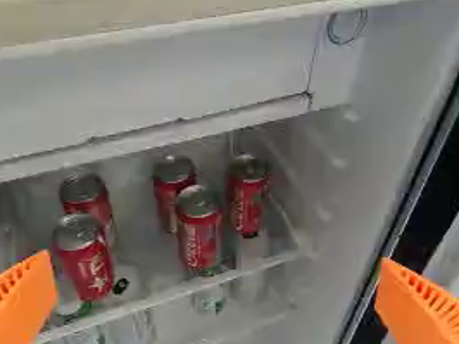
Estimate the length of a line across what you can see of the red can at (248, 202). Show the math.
True span ≈ 11.9 cm
Endpoints: (248, 154), (248, 235)
Span in pixels = 235 - 154 = 81 px
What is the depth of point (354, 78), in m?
0.399
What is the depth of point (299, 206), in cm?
58.1
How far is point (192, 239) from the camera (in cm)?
51.0
